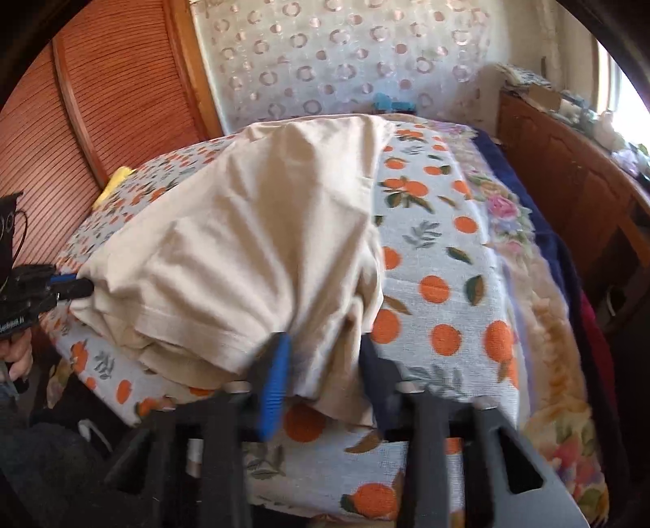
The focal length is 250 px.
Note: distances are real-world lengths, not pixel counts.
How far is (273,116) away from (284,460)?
227.4cm

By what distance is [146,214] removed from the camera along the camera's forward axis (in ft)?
0.617

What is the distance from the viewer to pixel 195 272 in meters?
0.126

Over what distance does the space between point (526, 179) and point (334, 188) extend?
165.7 cm

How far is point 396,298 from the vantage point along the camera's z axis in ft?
0.454

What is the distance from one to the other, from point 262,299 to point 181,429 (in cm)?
7.3

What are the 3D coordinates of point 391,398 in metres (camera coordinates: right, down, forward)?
(0.020, 0.037, 0.068)

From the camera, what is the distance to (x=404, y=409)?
67 millimetres

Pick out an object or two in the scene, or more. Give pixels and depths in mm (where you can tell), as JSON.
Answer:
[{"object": "louvred wooden door", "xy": [81, 122]}, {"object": "dark blue blanket", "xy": [546, 238]}, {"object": "garment", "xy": [244, 244], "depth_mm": 143}]

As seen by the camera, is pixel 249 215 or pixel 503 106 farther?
pixel 503 106

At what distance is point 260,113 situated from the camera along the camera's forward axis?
179.3cm

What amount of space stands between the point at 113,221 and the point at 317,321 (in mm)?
364

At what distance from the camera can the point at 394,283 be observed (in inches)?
5.72

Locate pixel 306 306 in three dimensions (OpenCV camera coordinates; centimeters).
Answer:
(-0.8, 1.4, 11.8)

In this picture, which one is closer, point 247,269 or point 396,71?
point 247,269

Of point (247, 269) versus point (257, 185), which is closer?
point (247, 269)

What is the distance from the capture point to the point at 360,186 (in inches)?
6.91

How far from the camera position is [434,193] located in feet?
0.655
